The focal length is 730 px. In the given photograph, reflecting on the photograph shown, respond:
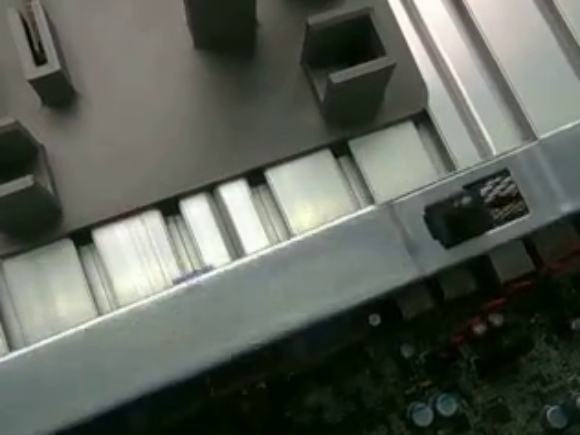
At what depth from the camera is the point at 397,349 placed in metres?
0.284

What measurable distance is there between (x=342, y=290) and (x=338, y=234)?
0.036 feet

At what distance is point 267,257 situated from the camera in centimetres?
13.8

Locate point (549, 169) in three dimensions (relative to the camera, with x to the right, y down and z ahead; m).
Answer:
(0.051, -0.010, 0.145)

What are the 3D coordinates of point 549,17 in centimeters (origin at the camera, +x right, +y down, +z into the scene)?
(12.3, -9.5, 34.6)

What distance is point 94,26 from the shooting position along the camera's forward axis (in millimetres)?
336

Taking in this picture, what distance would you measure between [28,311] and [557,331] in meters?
0.218

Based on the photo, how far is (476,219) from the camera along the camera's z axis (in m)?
0.142

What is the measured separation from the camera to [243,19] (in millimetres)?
325

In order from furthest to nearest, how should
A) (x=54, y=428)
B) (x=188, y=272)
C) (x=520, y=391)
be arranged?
(x=188, y=272), (x=520, y=391), (x=54, y=428)

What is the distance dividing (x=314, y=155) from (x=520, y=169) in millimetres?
186

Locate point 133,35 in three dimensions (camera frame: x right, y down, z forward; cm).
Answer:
(-7.4, -8.5, 33.5)

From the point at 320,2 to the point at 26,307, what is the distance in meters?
0.193

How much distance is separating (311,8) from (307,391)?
0.579 feet

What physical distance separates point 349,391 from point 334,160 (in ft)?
0.339

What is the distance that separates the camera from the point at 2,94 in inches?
12.87

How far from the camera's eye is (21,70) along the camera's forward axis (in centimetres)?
33.0

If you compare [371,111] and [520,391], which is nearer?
[520,391]

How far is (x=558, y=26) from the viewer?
345 mm

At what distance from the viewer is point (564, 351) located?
0.287m

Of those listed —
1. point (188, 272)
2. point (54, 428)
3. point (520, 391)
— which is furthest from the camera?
point (188, 272)

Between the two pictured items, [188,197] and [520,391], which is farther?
[188,197]

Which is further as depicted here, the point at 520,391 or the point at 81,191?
the point at 81,191
